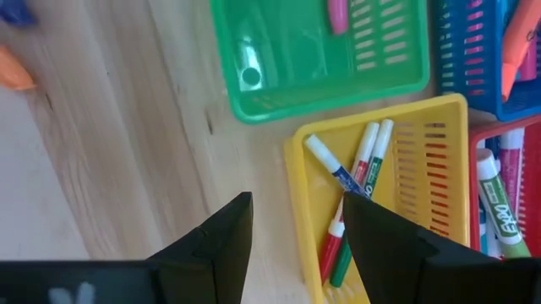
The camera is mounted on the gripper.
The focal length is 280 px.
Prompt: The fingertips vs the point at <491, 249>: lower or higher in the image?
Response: higher

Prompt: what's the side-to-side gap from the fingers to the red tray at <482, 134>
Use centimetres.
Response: right 12.3 centimeters

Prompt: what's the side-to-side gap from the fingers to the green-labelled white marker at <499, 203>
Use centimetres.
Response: right 17.0 centimeters

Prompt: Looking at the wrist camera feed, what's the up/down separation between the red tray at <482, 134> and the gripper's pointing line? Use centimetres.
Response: up 0.6 centimeters

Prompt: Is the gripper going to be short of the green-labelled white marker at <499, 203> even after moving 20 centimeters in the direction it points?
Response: no

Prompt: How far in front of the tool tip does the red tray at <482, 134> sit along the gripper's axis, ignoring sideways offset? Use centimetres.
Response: 7.0 centimeters

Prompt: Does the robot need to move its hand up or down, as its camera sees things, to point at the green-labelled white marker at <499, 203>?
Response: down

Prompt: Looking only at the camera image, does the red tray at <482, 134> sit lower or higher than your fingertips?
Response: higher

